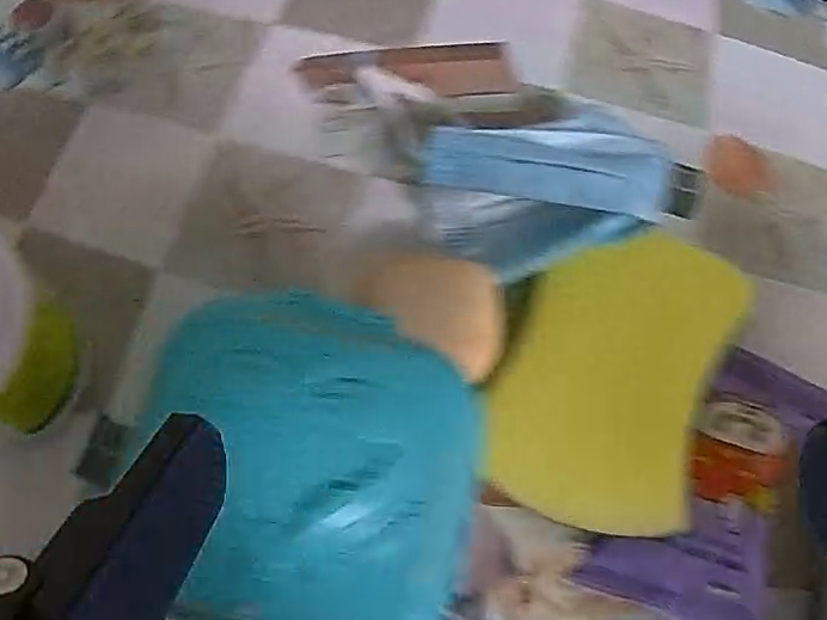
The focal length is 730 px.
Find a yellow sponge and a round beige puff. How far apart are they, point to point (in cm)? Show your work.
Yellow sponge: at (626, 333), depth ~ 22.7 cm
Round beige puff: at (447, 301), depth ~ 23.4 cm
Offset across the image ~ 5.8 cm
Depth offset = 23.4 - 22.7 = 0.7 cm
Straight-line distance = sqrt(offset across the image**2 + depth offset**2) = sqrt(5.8**2 + 0.7**2) = 5.8 cm
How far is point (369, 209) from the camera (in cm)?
27.8
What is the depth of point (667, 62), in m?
0.330
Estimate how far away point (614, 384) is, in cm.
22.0
